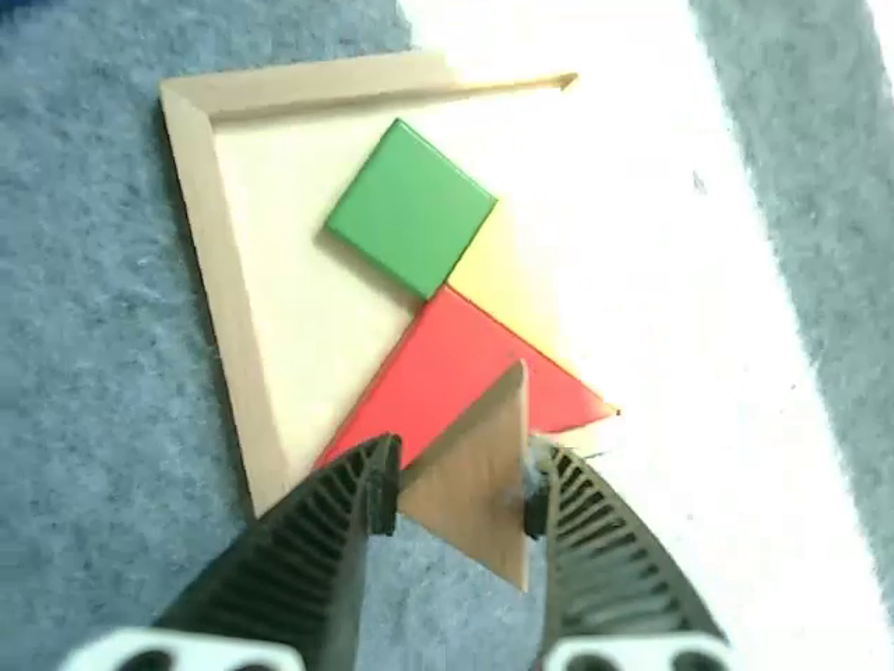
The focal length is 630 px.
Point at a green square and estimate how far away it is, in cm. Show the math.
Pixel: (412, 208)
Edges: (358, 171), (466, 250)
Size in the image = √((466 − 358)² + (250 − 171)²) = 134 px
Physical size ≈ 3.6 cm
Depth = focal length × physical size ÷ size in the image = 630 × 3.6 ÷ 134 = 16.9 cm
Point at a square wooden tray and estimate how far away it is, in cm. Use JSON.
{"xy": [197, 210], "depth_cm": 16.2}
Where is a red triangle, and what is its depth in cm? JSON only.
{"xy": [447, 369], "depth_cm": 17.9}
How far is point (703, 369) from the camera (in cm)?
21.3
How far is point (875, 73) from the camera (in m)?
0.218
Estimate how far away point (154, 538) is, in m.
0.172
